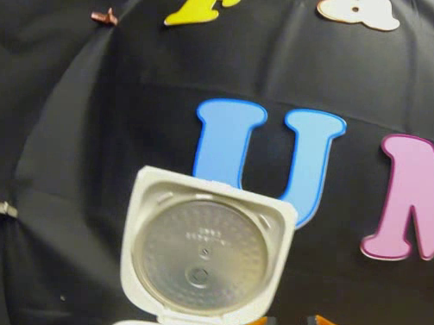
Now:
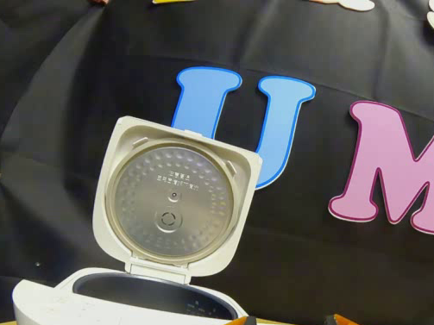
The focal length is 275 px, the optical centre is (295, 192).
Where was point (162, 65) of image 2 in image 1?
[181, 97]
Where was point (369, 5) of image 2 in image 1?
[394, 24]
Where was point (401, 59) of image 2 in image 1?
[431, 83]
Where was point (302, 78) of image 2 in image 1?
[330, 111]
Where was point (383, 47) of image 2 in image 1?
[412, 72]
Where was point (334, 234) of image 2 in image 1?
[368, 273]
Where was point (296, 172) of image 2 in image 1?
[329, 213]
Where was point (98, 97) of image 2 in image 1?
[115, 131]
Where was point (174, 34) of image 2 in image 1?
[191, 61]
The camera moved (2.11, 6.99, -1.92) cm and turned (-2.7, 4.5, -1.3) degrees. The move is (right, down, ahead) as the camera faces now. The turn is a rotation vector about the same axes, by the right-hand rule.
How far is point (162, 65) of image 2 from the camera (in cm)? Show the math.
Same point in image 1: (181, 97)
Lens distortion: too large to triangulate
Depth ≈ 58.9 cm
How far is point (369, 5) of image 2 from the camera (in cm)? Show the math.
Same point in image 1: (394, 24)
Lens distortion: too large to triangulate
Depth ≈ 61.4 cm
